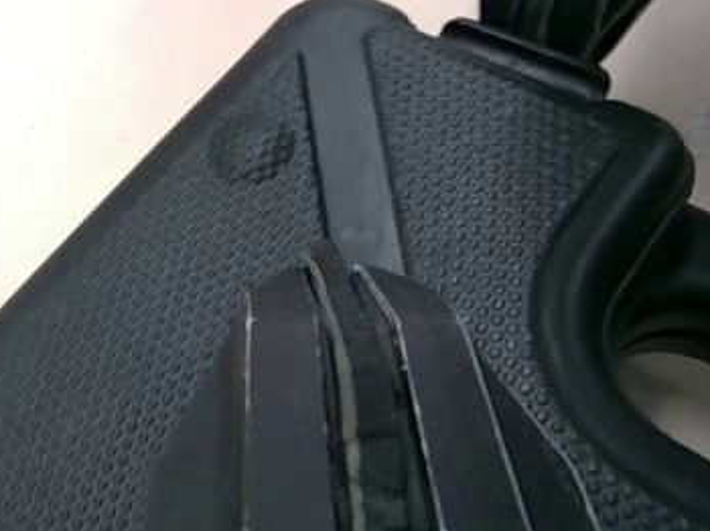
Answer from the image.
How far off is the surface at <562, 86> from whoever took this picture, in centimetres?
I'd say 12.4 centimetres.

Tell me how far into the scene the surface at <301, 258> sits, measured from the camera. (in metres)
The surface at <301, 258> sits about 0.100 metres away.

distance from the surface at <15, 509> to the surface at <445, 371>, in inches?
approx 2.4 inches

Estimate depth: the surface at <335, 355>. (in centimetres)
The surface at <335, 355> sits about 7.0 centimetres away.

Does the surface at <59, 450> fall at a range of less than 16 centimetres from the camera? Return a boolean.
true

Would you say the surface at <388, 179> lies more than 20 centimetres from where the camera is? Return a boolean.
false

